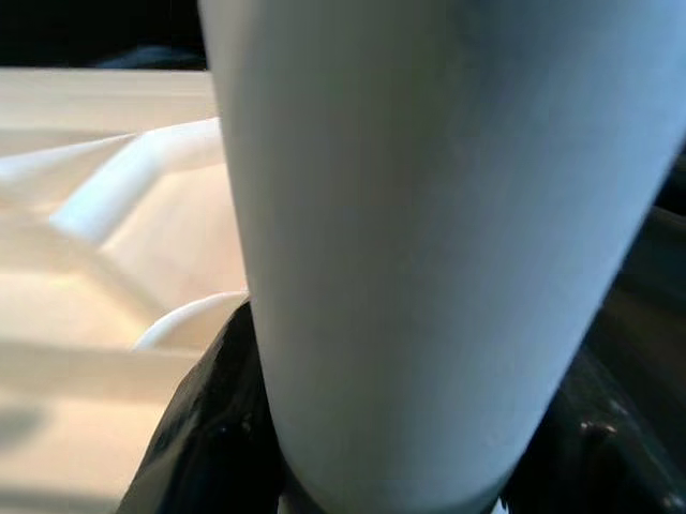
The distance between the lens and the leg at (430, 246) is 1.9 in.
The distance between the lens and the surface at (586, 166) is 1.8 in.
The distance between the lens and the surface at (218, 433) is 2.2 in.
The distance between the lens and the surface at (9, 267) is 8.4 in.
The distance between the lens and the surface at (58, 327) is 7.0 in.
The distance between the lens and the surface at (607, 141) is 1.7 in.
